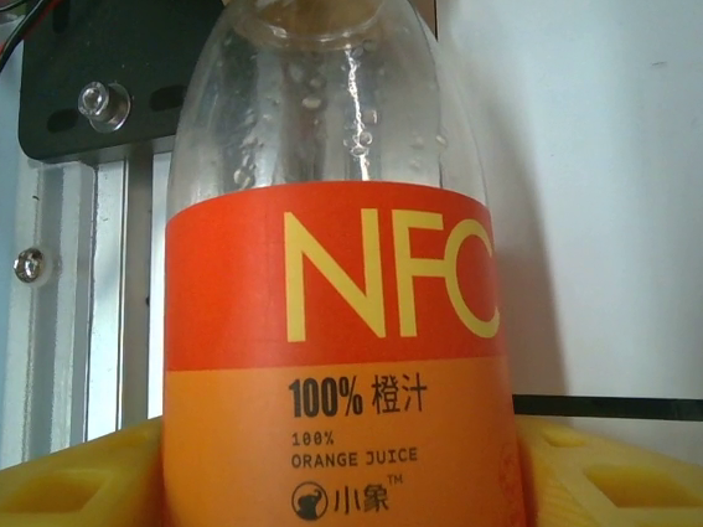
the surface at (x=345, y=118) depth from viewpoint: 7.4 cm
camera range to the surface at (x=67, y=208): 13.7 cm
the surface at (x=228, y=78) depth from viewpoint: 8.1 cm
camera depth of the surface at (x=469, y=144): 8.5 cm
the surface at (x=596, y=406) range from camera: 9.5 cm
